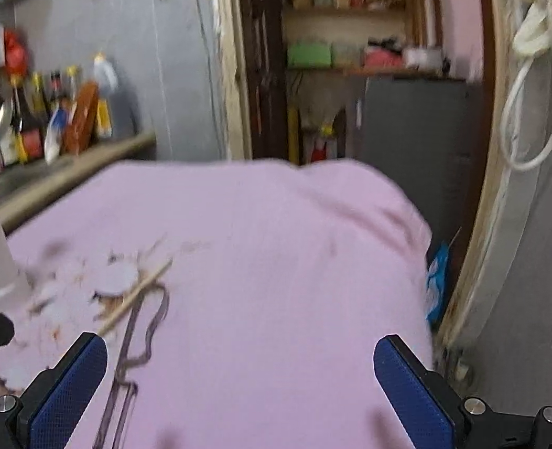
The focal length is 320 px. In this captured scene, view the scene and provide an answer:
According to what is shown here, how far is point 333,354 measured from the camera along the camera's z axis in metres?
0.183

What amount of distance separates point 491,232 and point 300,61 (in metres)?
1.419

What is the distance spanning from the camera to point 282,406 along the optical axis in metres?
0.153

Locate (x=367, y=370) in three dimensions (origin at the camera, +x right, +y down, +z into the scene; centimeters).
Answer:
(5.5, 8.3, 16.9)

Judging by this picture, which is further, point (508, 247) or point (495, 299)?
point (495, 299)

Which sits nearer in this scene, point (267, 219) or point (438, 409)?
point (438, 409)

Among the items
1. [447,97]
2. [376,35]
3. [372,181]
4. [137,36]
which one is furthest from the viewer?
[376,35]

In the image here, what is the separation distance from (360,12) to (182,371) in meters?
2.090

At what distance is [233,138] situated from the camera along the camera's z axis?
2.646 feet

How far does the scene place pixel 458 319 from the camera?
0.918 meters

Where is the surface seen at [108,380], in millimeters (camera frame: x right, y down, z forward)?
(-102, 97, 164)

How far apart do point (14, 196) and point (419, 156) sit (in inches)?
47.39

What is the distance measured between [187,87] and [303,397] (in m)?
0.779

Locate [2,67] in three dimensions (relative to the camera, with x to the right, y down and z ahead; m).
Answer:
(-0.857, -0.538, 0.668)

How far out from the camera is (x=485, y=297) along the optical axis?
0.849 m

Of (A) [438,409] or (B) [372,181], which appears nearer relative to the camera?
(A) [438,409]

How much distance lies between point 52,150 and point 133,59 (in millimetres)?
326

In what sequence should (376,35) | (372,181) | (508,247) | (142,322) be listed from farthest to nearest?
(376,35)
(508,247)
(372,181)
(142,322)

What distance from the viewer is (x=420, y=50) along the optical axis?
3.812 ft

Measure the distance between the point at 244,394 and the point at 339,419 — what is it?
2.17 inches

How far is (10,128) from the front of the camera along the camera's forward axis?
66.1cm

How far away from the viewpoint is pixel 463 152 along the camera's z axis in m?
1.038

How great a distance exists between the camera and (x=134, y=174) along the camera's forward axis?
483 mm
